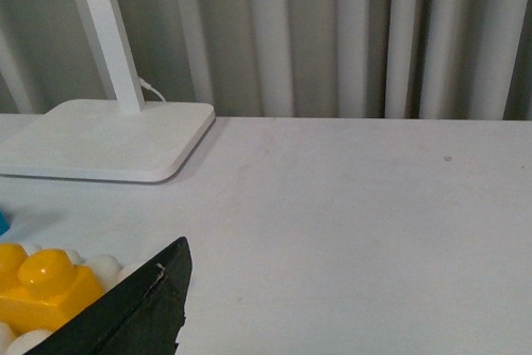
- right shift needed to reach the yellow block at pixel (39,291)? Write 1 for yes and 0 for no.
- 0
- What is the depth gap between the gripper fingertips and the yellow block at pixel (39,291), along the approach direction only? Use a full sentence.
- Ignoring sideways offset, the yellow block at pixel (39,291) is ahead of the fingertips along the gripper's pointing direction by 0.084 meters.
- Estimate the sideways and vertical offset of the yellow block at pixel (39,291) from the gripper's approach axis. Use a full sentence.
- The in-plane displacement from the gripper axis to the yellow block at pixel (39,291) amounts to 0.163 meters left and 0.110 meters down.
